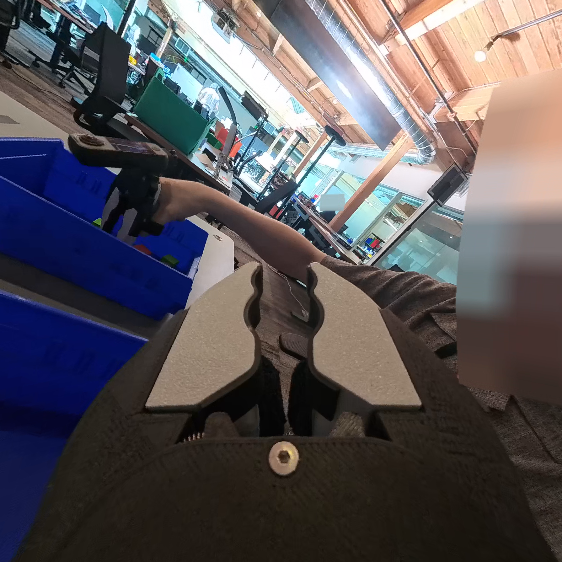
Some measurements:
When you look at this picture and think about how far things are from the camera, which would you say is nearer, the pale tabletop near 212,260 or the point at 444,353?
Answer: The point at 444,353.
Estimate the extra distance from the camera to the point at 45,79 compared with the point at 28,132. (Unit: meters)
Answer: 2.73 m.
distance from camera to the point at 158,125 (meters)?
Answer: 1.72 m.
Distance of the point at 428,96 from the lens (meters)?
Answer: 3.69 m.
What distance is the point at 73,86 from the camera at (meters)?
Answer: 3.89 m.
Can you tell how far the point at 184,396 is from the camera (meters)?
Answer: 0.06 m.
